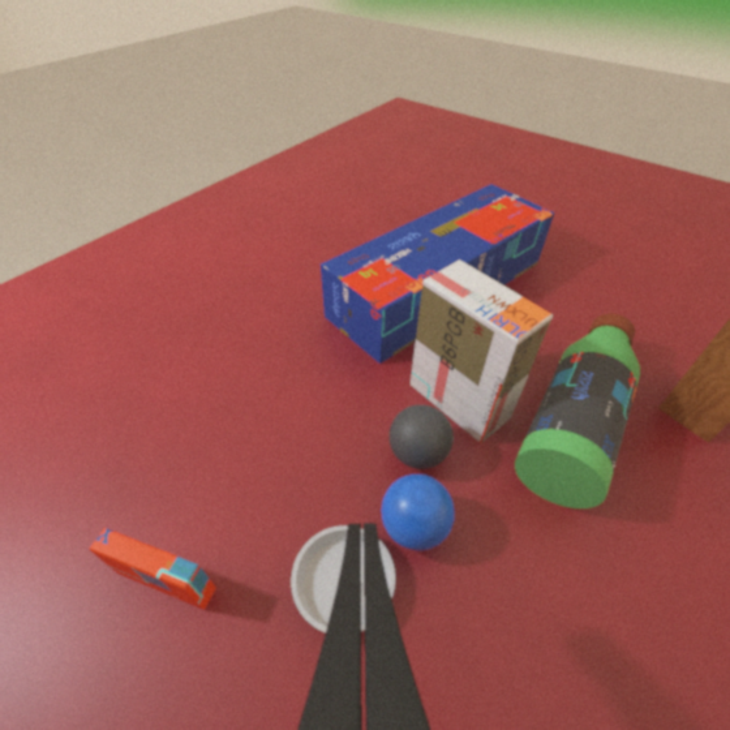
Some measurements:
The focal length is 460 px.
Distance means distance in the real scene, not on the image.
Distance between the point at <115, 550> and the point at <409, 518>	144 mm
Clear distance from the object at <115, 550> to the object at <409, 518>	93 mm
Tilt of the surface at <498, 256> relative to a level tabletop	90°
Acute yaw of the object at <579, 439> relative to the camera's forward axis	31°
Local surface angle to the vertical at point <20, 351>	90°
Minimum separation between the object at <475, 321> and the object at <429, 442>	17 mm
